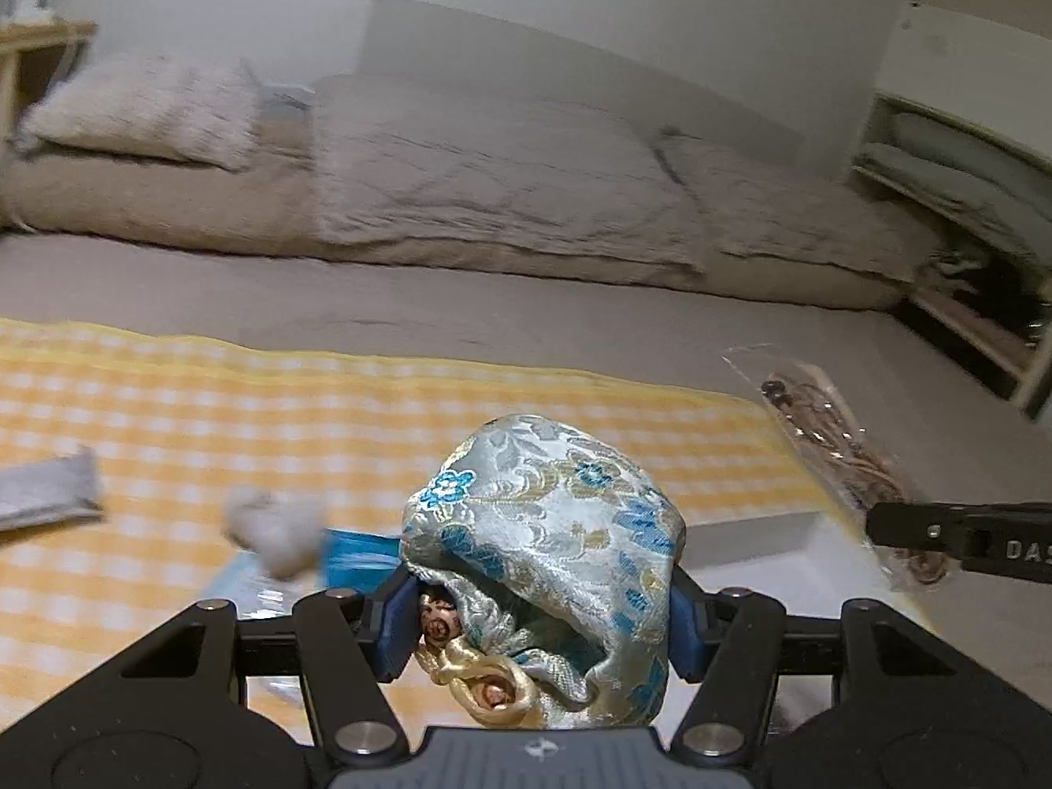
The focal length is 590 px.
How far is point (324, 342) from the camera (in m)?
0.61
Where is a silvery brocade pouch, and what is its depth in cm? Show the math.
Pixel: (550, 549)
Edges: (407, 567), (671, 576)
Size in the image = sqrt((671 - 407)**2 + (576 - 567)**2) = 264 px
Real size ~ 5.9 cm
Depth = focal length * real size / size in the image = 590 * 5.9 / 264 = 13.2 cm
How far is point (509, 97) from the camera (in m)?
1.05
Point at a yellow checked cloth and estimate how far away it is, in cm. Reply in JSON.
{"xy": [227, 423], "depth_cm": 45.8}
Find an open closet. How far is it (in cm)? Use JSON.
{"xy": [998, 210], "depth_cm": 104.0}
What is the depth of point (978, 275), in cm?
130.0
